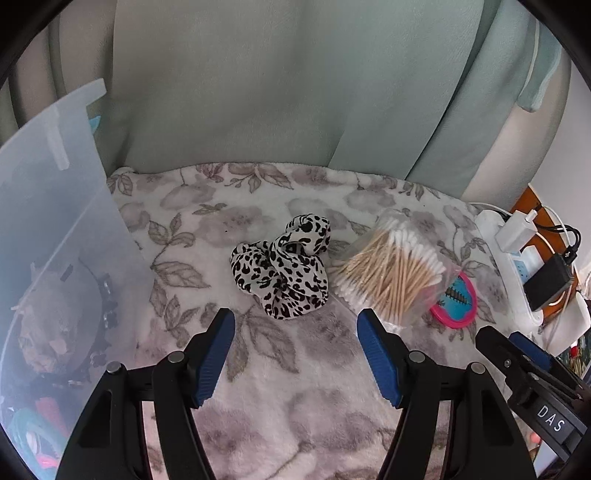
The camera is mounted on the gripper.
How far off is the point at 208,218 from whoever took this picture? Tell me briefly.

21.7 centimeters, roughly.

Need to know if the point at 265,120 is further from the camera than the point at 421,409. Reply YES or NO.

YES

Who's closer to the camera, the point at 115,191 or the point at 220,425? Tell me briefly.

Going with the point at 220,425.

